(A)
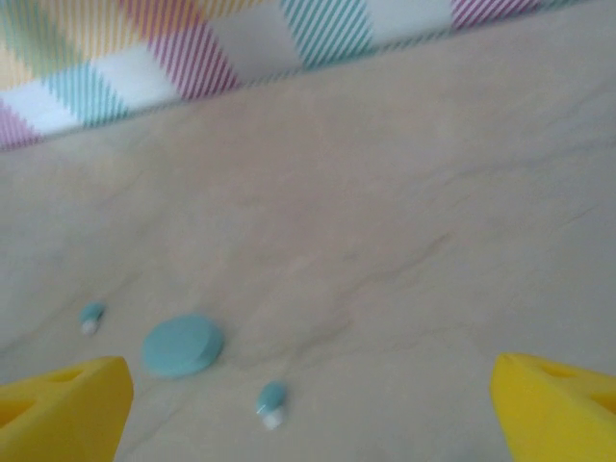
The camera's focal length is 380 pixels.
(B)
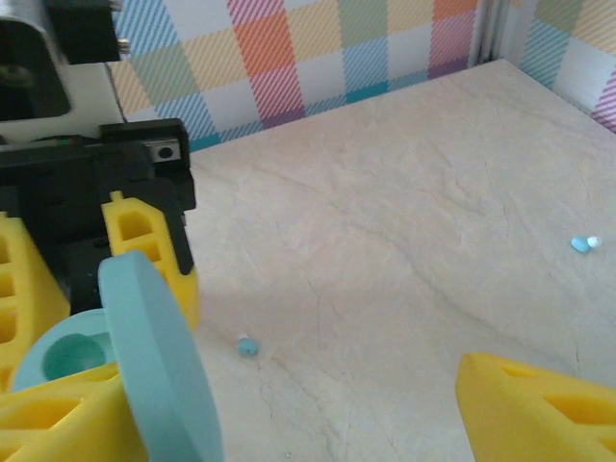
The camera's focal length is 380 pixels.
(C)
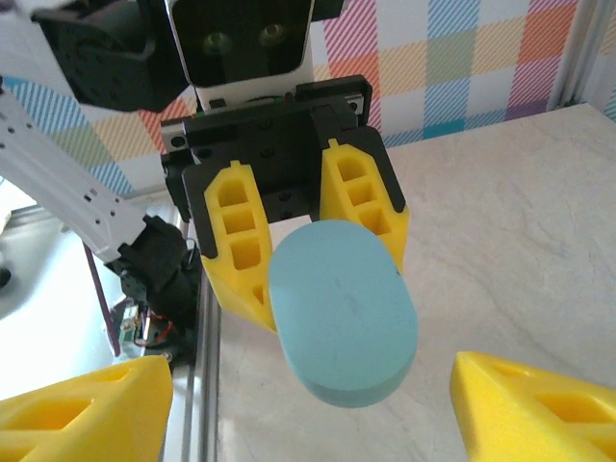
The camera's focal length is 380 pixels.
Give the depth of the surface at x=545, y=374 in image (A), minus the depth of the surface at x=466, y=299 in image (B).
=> -33.2cm
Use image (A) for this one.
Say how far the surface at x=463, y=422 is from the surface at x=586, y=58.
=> 32.2cm
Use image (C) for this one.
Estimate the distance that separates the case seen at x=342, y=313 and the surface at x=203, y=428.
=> 39.4cm
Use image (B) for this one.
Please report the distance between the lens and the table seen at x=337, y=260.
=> 47.2cm
